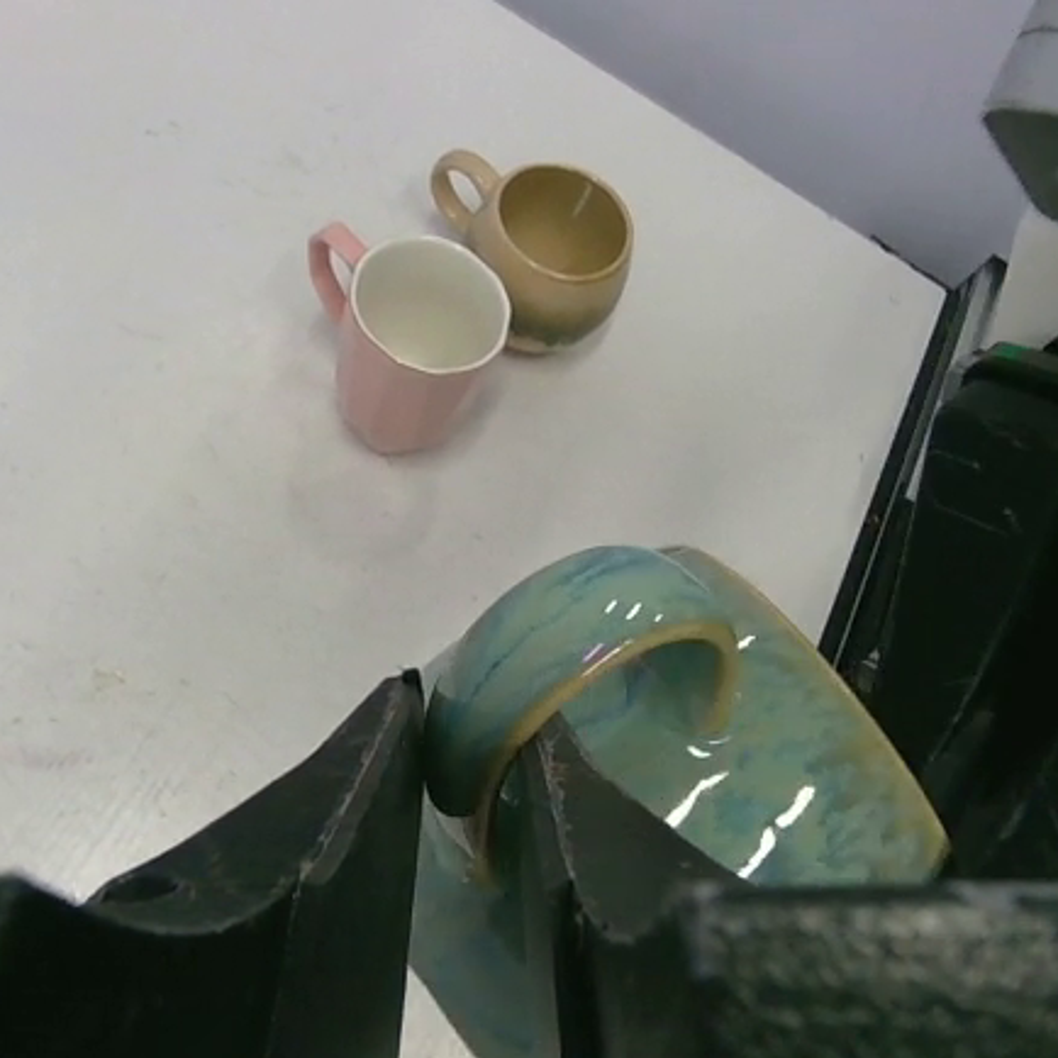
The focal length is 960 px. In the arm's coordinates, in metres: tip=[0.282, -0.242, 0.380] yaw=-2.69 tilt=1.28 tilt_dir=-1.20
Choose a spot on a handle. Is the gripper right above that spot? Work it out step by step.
Handle: at (335, 242)
Where the gripper would land: (467, 706)
Offset right in the image: about -0.016 m
Offset up in the image: about 0.312 m
Image right, in the arm's axes = (cos(yaw), sin(yaw)) = (cos(-2.69), sin(-2.69)) = (-0.900, -0.436)
Image up, in the arm's axes = (-sin(yaw), cos(yaw)) = (0.436, -0.900)
Move = offset right * image right + offset up * image up = -0.016 * (-0.900, -0.436) + 0.312 * (0.436, -0.900) = (0.150, -0.274) m
New position = tip + move = (0.282, -0.242) + (0.150, -0.274) = (0.432, -0.516) m
Distance to move = sqrt(0.150^2 + (-0.274)^2) = 0.312 m
Lined up (within 0.02 m)? 0.312 >= 0.02, so no
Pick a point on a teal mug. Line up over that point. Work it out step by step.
Teal mug: at (686, 683)
Where the gripper would land: (467, 706)
Offset right in the image: about 0.033 m
Offset up in the image: about 0.003 m
Image right, in the arm's axes = (cos(yaw), sin(yaw)) = (cos(-2.69), sin(-2.69)) = (-0.900, -0.436)
Image up, in the arm's axes = (-sin(yaw), cos(yaw)) = (0.436, -0.900)
Move = offset right * image right + offset up * image up = 0.033 * (-0.900, -0.436) + 0.003 * (0.436, -0.900) = (-0.028, -0.017) m
New position = tip + move = (0.282, -0.242) + (-0.028, -0.017) = (0.254, -0.259) m
Distance to move = sqrt((-0.028)^2 + (-0.017)^2) = 0.033 m
Lined up before moving (within 0.02 m)? 0.033 >= 0.02, so no
